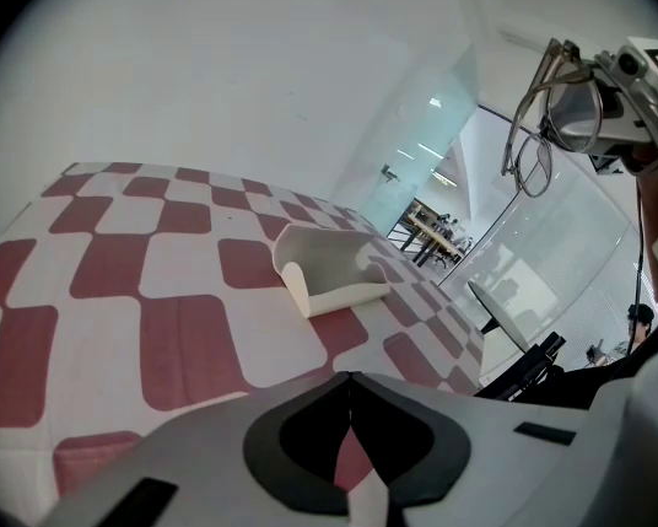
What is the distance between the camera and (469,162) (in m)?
2.539

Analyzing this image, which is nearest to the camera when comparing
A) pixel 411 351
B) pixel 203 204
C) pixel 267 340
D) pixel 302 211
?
pixel 267 340

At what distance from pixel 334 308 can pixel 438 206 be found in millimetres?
4395

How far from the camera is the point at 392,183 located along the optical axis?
1.582m

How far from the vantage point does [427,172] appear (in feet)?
5.928

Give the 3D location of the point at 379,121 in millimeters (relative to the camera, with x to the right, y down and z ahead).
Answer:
(328, -995, 1099)

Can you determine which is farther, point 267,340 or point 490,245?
point 490,245

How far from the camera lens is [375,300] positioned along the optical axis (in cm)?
26.3

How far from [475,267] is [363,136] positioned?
1.922m

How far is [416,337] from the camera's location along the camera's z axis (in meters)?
0.234

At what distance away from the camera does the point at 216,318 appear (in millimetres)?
132

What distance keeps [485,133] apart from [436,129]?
1313mm

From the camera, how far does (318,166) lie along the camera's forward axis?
3.763ft

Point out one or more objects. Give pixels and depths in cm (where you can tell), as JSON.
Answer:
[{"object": "case", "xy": [324, 273], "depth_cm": 25.2}, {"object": "glasses", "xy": [545, 113]}]

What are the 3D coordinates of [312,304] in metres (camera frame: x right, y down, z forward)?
(-0.016, 0.038, 0.173)

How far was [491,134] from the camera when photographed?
167.1 centimetres

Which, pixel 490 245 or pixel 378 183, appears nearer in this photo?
pixel 378 183

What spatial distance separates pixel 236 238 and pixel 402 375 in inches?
9.89
